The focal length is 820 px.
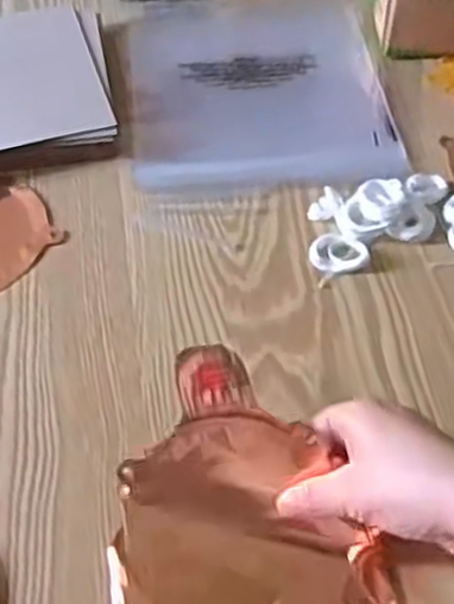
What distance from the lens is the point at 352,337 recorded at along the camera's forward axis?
1.796 ft

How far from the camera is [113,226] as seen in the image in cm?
59.1

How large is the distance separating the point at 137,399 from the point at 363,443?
148 mm

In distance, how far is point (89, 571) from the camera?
457mm

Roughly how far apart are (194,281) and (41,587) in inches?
8.42

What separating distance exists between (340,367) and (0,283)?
23.3 centimetres

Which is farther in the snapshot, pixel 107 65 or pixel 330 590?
pixel 107 65

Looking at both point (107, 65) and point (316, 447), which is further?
point (107, 65)

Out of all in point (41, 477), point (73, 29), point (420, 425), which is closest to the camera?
point (420, 425)

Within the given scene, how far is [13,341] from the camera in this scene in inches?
21.13

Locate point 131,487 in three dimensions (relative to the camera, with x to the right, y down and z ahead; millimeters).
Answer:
(-55, 101, 475)

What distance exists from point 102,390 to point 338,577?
0.544 ft

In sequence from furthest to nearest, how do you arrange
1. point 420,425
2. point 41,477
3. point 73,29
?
point 73,29
point 41,477
point 420,425

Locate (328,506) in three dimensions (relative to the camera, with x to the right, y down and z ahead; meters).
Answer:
(0.047, 0.098, 0.440)

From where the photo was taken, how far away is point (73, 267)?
1.877 feet

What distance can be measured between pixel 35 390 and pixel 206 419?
0.119 m

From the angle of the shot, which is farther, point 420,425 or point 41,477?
point 41,477

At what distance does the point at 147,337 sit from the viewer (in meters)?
0.542

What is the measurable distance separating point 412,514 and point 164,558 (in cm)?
13.3

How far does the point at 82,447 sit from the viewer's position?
49.6 centimetres

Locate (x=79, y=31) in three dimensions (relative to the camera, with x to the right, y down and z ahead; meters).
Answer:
(-0.128, -0.236, 0.684)

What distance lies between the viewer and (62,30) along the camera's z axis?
0.686 m

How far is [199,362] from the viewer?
1.507 ft
